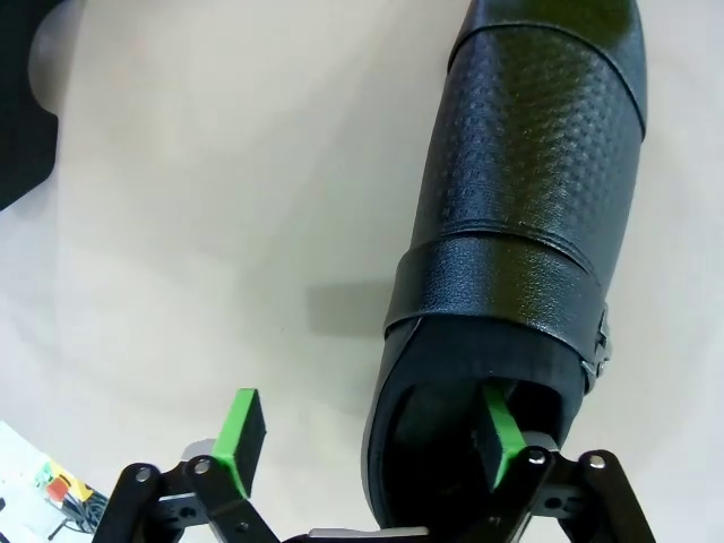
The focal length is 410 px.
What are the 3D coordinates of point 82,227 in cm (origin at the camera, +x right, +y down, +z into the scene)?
(-18.1, -3.4, 22.3)

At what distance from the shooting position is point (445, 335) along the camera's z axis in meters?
0.103

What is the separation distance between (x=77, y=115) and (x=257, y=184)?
13.4 cm

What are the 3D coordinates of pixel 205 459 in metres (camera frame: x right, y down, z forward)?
(-0.042, 0.049, 0.099)

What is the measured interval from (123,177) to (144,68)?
0.207 ft

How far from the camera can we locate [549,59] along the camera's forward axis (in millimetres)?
110

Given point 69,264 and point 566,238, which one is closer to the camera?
point 566,238

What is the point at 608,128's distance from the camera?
4.43 inches

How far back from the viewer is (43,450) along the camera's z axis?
360mm

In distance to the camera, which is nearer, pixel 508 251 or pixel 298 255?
pixel 508 251

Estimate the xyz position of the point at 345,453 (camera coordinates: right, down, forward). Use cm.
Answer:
(-1.0, 11.0, 24.7)

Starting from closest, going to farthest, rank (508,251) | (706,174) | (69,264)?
(508,251) → (706,174) → (69,264)

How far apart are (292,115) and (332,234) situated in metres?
0.059

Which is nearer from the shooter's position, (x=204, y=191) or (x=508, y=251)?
(x=508, y=251)

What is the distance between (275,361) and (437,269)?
146 millimetres

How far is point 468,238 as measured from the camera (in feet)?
0.356

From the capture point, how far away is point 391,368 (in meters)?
0.114

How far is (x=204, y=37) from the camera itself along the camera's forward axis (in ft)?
0.549

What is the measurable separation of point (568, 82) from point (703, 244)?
129 millimetres

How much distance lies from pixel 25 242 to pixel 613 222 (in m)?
0.364

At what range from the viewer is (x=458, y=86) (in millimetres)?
126

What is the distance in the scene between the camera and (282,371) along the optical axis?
23.1 centimetres

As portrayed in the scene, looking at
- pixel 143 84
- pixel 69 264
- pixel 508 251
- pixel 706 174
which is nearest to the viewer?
pixel 508 251
